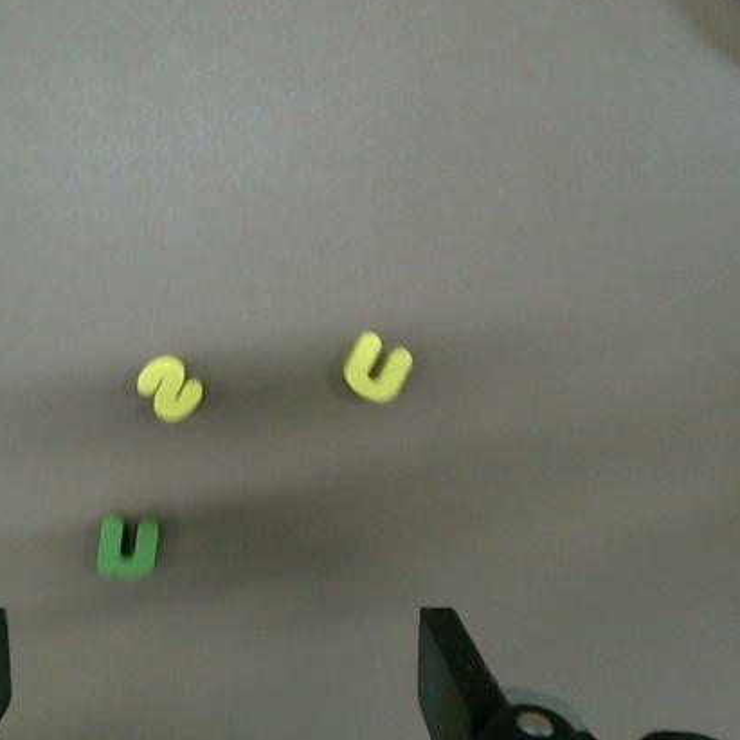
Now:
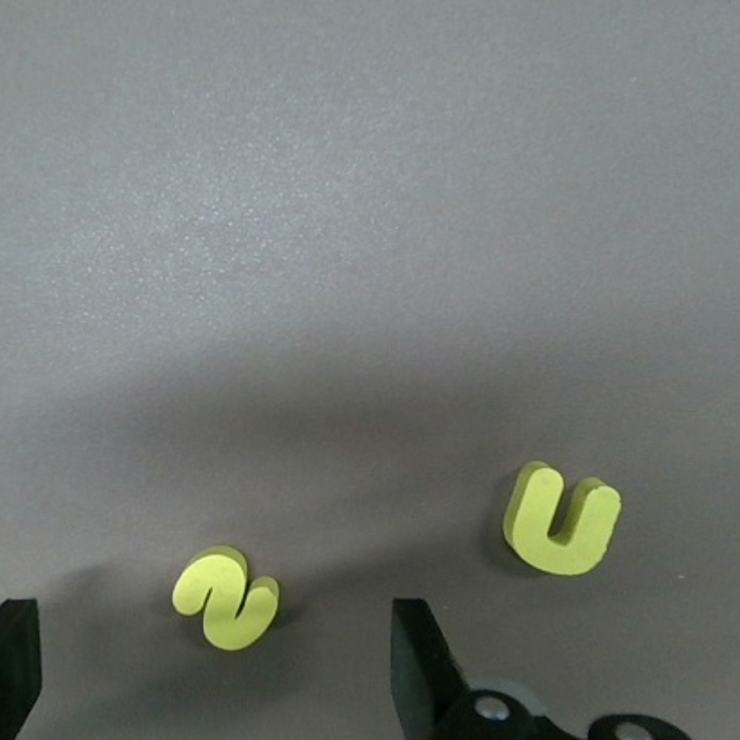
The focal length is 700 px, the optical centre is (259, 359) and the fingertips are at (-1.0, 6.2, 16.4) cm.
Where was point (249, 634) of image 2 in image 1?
[184, 412]
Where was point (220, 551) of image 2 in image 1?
[170, 357]
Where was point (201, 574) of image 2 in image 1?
[156, 366]
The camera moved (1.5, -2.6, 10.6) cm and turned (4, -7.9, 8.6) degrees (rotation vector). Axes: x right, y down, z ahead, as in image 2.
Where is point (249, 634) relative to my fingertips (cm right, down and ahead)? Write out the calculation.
Same point in image 1: (184, 412)
Lens distortion: small
Corrected for the turn = (184, 412) rotated by (-4, 7.9, -8.6) degrees = (293, 464)
Parallax in y = 464 - 634 = -170 px
Pixels from centre = 464 - 359 = 105 px
Depth = (focal length * move down - pixels from centre * move ahead) / parallax = (700 * (-2.6) - 105 * 10.6) / (-170) = (-1820 - 1113) / (-170) = -2933 / (-170) = 17.3 cm
Right of the camera = (x - centre x) * depth / focal length = (249 - 259) * 17.3 / 700 = -0.2 cm
Down from the camera = (y - centre y) * depth / focal length = (634 - 359) * 17.3 / 700 = 6.8 cm
From the fingertips = (right, down, depth) - fingertips = (-0.2, 6.8, 17.3) - (-1.0, 6.2, 16.4) = (0.8, 0.6, 0.9) cm
Between the fingers? maybe
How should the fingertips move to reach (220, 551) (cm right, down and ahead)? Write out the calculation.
Same point in image 1: (170, 357)
Lens distortion: small
Corrected for the turn = (170, 357) rotated by (-4, 7.9, -8.6) degrees = (271, 412)
Parallax in y = 412 - 551 = -139 px
Pixels from centre = 412 - 359 = 53 px
Depth = (focal length * move down - pixels from centre * move ahead) / parallax = (700 * (-2.6) - 53 * 10.6) / (-139) = (-1820 - 561.8) / (-139) = -2381.8 / (-139) = 17.1 cm
Right of the camera = (x - centre x) * depth / focal length = (220 - 259) * 17.1 / 700 = -1.0 cm
Down from the camera = (y - centre y) * depth / focal length = (551 - 359) * 17.1 / 700 = 4.7 cm
From the fingertips = (right, down, depth) - fingertips = (-1.0, 4.7, 17.1) - (-1.0, 6.2, 16.4) = (0.0, -1.5, 0.7) cm
Between the fingers? maybe
